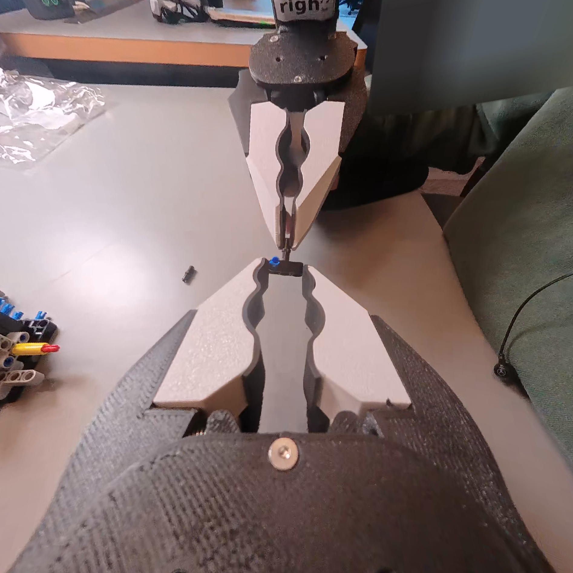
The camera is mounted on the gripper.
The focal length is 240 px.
### Which is farther from the spot the photo was taken from, pixel (208, 29) or pixel (182, 234)?
A) pixel (208, 29)
B) pixel (182, 234)
A

### Work out how far pixel (263, 236) is from the camera's viewpoint.
A) 25.4 cm
B) 15.6 cm
C) 9.5 cm
D) 5.8 cm
A

### How far is pixel (568, 474) from where the picture was taken?
A) 14.5 cm
B) 49.8 cm
C) 21.9 cm
D) 33.0 cm
A

### Depth estimate for pixel (522, 111), please.
A) 12.1 cm
B) 6.4 cm
C) 23.0 cm
C

### which one is more distant pixel (41, 123) or pixel (143, 488)
A) pixel (41, 123)
B) pixel (143, 488)
A

